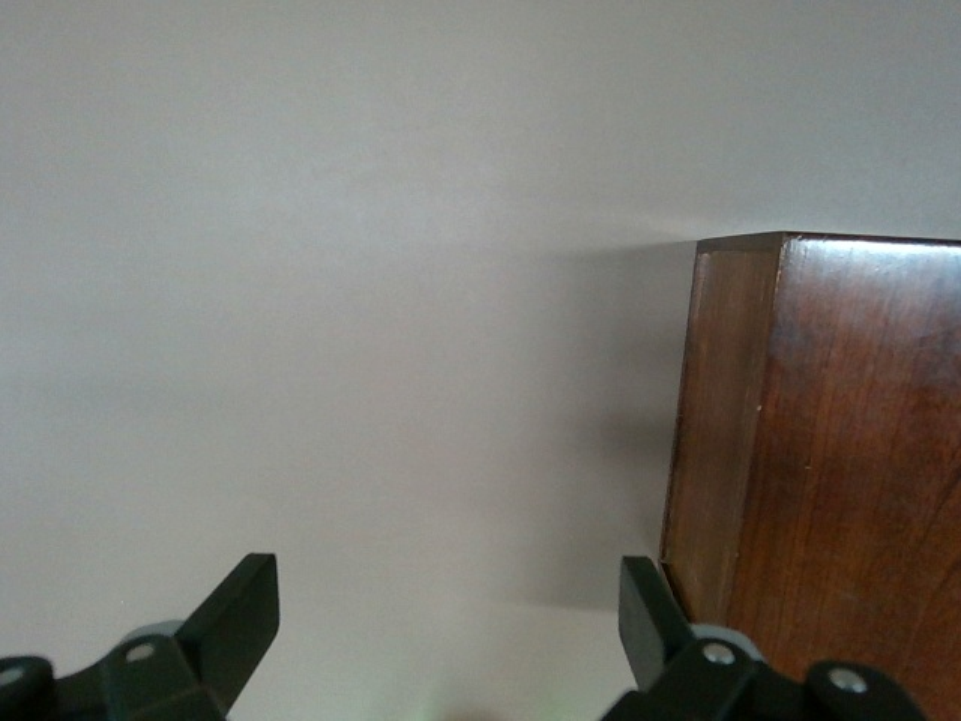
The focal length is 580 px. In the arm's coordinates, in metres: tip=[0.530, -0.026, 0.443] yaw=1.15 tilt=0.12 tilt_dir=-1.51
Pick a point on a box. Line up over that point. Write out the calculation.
Box: pixel (819, 449)
Where the gripper would land: (520, 364)
Gap right in the picture: about 0.206 m
Gap up in the picture: about -0.029 m
Picture right, in the arm's axes = (cos(yaw), sin(yaw)) = (cos(1.15), sin(1.15)) = (0.408, 0.913)
Picture up, in the arm's axes = (-sin(yaw), cos(yaw)) = (-0.913, 0.408)
Move = gap right * picture right + gap up * picture up = 0.206 * (0.408, 0.913) + (-0.029) * (-0.913, 0.408) = (0.111, 0.176) m
Goal = tip + move = (0.530, -0.026) + (0.111, 0.176) = (0.641, 0.150) m
Length of the move = sqrt(0.111^2 + 0.176^2) = 0.208 m
Already lined up (within 0.02 m)? 0.208 >= 0.02, so no
